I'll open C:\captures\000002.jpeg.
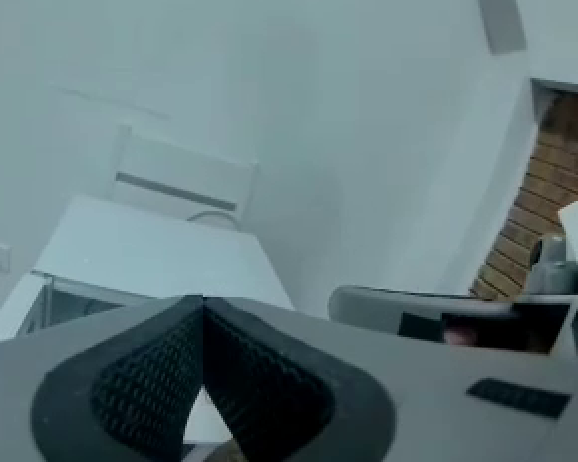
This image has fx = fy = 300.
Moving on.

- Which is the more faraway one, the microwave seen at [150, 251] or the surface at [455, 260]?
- the surface at [455, 260]
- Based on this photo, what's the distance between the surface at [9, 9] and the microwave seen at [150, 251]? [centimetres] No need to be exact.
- 60 cm
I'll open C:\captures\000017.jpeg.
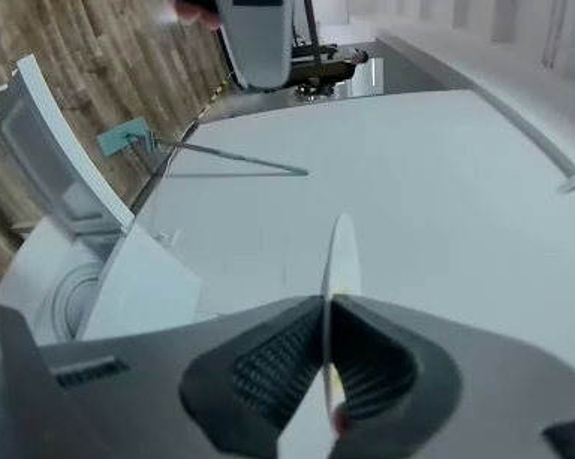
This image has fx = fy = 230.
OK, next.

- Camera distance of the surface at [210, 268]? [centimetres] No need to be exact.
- 74 cm
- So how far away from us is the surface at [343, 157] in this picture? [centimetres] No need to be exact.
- 89 cm
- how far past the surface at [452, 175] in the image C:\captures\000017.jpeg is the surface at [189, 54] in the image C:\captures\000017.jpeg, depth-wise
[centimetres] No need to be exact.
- 78 cm
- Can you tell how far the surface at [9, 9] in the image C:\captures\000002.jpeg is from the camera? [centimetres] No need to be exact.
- 32 cm
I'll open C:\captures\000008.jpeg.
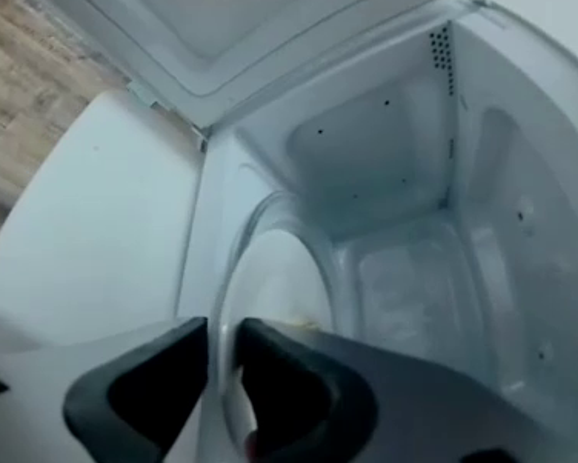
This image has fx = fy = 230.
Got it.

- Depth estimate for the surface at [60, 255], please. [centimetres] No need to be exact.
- 8 cm
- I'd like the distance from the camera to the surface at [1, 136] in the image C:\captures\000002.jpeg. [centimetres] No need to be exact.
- 45 cm
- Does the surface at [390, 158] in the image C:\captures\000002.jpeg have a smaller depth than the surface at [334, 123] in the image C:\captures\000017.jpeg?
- yes
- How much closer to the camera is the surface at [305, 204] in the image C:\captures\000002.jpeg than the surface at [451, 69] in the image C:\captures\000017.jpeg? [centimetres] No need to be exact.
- 30 cm
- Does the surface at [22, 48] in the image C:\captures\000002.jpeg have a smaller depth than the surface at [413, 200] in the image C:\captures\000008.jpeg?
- no
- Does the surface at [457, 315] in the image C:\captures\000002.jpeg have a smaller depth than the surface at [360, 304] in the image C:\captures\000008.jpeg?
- yes
